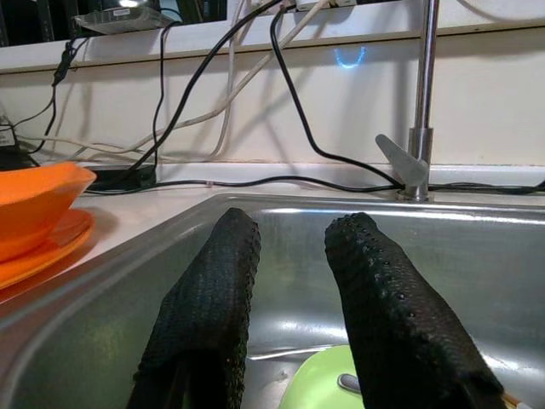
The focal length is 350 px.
(1) Let me know the depth of the spot at x=529, y=109. A rough figure will do. Answer in a sentence.
Solution: By my estimate, the spot at x=529, y=109 is 0.42 m from the camera.
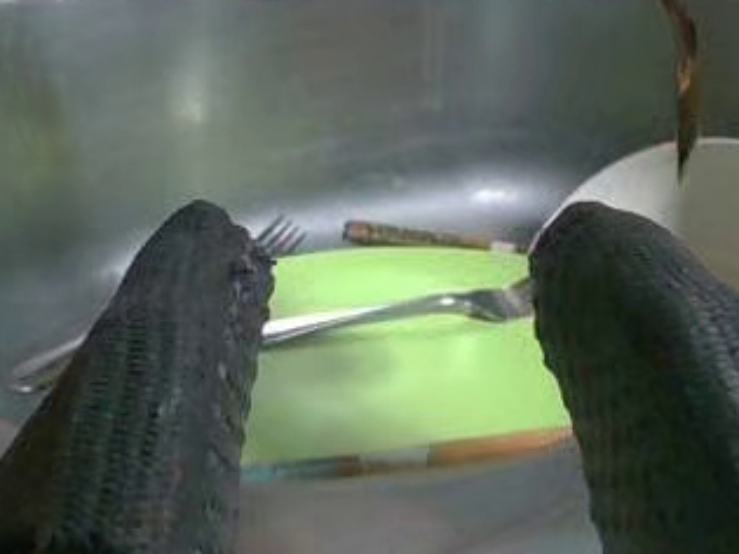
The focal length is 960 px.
(2) Let me know the depth of the spot at x=395, y=186. A rough figure will do. Answer in a sentence.
Solution: By my estimate, the spot at x=395, y=186 is 0.60 m from the camera.
